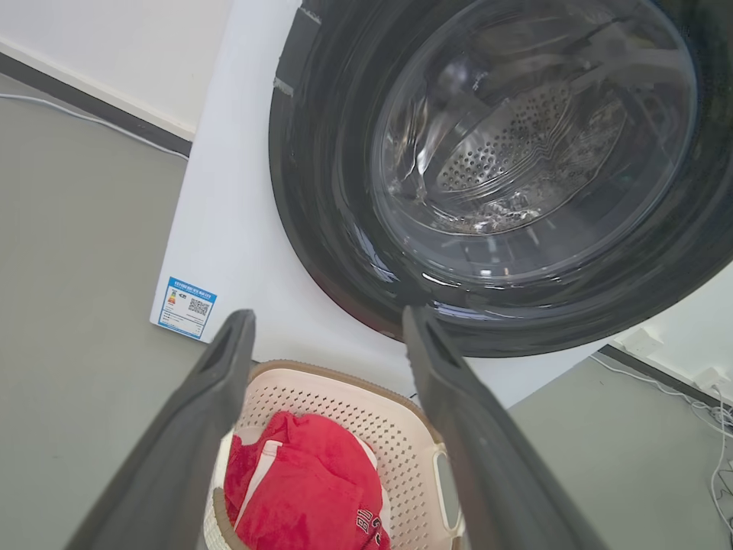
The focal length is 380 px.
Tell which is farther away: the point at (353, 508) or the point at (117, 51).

point at (117, 51)

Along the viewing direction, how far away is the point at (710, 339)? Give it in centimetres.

128.3

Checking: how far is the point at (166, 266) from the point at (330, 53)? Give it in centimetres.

34.9

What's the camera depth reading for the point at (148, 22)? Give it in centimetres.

79.4

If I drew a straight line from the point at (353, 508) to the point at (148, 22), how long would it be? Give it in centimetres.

106.7

